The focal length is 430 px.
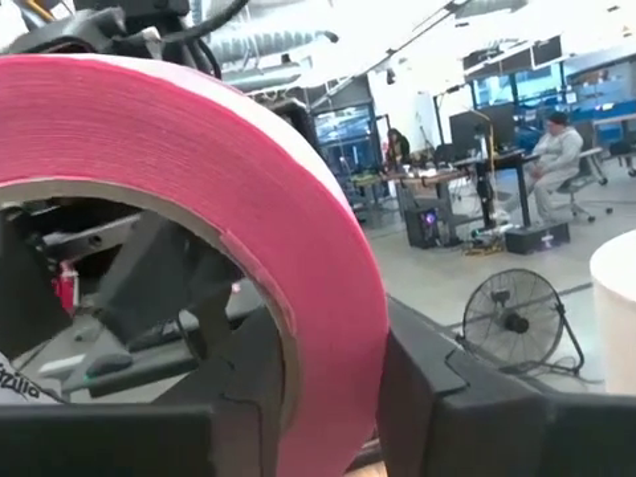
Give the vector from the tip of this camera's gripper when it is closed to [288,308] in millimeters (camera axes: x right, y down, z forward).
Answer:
(-7, -6, -30)

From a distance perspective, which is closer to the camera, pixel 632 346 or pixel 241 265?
pixel 241 265

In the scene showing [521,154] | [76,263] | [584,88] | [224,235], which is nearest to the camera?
[224,235]

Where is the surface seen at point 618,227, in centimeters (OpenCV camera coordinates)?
(288.0, -10.7, 436.0)

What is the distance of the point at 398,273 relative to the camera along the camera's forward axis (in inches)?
187.69

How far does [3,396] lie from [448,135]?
19.209 feet

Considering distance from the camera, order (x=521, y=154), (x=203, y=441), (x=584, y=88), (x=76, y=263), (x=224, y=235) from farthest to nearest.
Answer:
(x=584, y=88), (x=521, y=154), (x=76, y=263), (x=224, y=235), (x=203, y=441)

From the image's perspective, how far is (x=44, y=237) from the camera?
177 mm

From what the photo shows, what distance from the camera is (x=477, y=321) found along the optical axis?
238.2 cm

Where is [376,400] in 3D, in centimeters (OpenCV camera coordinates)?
(1.2, 3.3, 8.8)

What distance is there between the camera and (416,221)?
5.551m

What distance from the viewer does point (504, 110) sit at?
4845 millimetres

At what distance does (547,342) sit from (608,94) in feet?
13.842

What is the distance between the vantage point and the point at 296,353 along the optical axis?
0.082 meters

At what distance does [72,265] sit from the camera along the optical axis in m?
0.182

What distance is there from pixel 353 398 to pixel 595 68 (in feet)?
20.966

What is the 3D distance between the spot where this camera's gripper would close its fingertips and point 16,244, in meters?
0.130

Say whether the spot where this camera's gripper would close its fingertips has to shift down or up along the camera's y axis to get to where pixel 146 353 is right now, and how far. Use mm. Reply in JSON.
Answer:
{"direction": "down", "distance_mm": 314}

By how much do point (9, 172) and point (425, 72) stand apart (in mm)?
6179

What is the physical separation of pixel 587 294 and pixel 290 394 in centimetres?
374.1

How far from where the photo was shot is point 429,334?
0.083 meters

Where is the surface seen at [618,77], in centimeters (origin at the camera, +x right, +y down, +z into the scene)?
(342.0, -184.1, 518.5)

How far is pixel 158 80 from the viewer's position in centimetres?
6.5

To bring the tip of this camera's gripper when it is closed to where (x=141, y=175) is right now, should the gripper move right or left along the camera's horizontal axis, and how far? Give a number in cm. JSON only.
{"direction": "left", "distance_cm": 3.0}

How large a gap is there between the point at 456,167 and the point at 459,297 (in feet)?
6.671

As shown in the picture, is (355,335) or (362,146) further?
(362,146)

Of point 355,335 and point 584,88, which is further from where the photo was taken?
point 584,88
